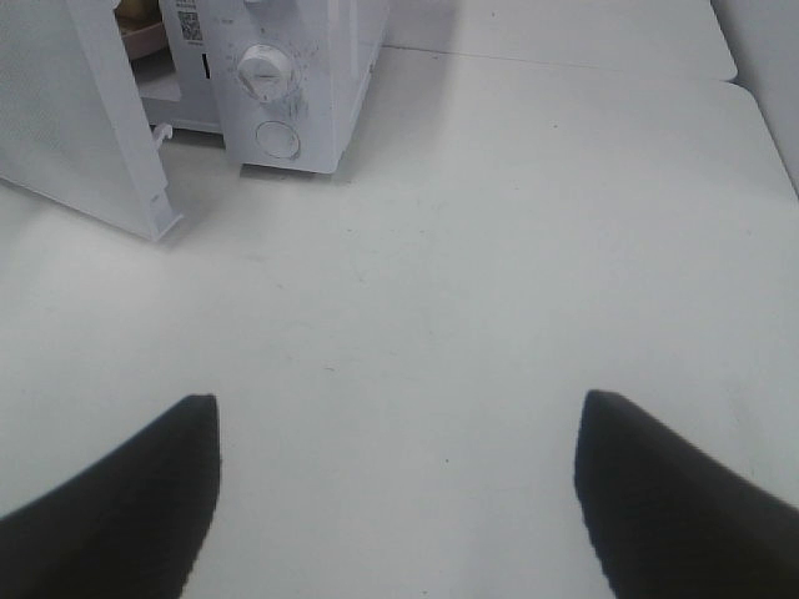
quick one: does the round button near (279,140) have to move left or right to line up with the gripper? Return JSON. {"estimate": "right"}
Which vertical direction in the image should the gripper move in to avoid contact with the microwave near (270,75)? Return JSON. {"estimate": "down"}
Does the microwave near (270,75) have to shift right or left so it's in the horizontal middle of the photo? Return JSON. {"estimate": "right"}
